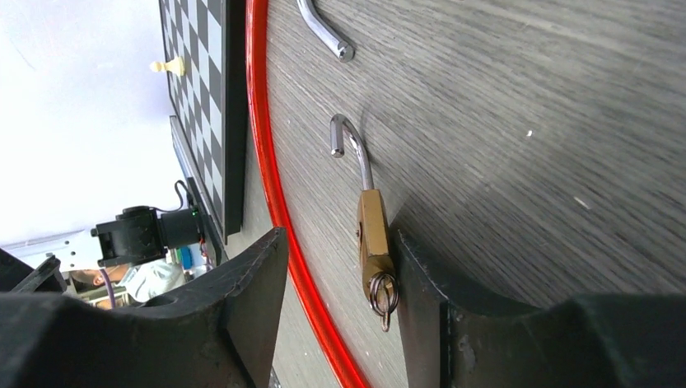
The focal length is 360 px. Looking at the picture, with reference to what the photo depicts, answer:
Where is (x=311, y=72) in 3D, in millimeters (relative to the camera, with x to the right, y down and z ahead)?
(-17, -66, 193)

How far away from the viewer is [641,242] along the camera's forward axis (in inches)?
3.04

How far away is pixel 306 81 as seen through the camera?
7.82 inches

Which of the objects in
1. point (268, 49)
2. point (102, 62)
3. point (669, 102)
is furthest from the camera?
point (102, 62)

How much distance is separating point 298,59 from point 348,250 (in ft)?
0.364

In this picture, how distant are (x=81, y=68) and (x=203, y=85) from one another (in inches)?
19.27

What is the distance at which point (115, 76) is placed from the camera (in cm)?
68.7

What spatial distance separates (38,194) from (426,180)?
3.012 ft

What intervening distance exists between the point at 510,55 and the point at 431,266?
0.061m

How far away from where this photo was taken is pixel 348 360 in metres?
0.216

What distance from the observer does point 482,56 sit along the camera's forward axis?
0.102 metres

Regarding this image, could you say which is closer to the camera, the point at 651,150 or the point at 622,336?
the point at 622,336

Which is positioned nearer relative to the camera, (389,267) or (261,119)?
(389,267)

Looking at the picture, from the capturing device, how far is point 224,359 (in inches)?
2.92

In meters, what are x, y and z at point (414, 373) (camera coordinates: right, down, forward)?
(0.021, 0.053, 0.105)

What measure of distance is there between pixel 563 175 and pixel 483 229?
0.103ft

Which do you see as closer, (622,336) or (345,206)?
(622,336)

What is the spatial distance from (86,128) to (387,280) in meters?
0.812

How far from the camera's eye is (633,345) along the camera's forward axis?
0.032m

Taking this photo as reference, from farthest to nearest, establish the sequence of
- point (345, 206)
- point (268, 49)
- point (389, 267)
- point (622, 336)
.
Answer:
point (268, 49) → point (345, 206) → point (389, 267) → point (622, 336)

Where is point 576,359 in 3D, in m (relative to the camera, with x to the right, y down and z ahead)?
(0.025, 0.018, 0.037)

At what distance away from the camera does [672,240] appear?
0.073m

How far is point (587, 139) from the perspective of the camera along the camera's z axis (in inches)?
3.26
